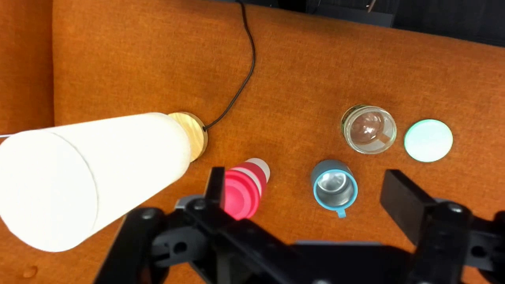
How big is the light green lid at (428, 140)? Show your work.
Physical span ≈ 8.7 cm
Edges: (428, 119), (428, 162)
Apparent span = 162 − 119 = 43 px
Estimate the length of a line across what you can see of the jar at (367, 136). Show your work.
Physical span ≈ 8.8 cm
Edges: (365, 154), (373, 105)
Apparent span = √((373 − 365)² + (154 − 105)²) = 50 px
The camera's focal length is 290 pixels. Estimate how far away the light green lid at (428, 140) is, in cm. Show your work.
Depth = focal length × physical span / apparent span = 290 × 8.7 / 43 = 58.7 cm
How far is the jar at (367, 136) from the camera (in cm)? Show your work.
Depth = focal length × physical span / apparent span = 290 × 8.8 / 50 = 51.0 cm
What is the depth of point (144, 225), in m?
0.100
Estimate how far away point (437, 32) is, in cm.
96.5
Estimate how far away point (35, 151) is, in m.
0.332
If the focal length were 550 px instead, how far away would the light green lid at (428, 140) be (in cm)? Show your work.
Depth = focal length × physical span / apparent span = 550 × 8.7 / 43 = 111.3 cm
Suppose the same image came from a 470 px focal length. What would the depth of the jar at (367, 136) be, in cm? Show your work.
Depth = focal length × physical span / apparent span = 470 × 8.8 / 50 = 82.7 cm
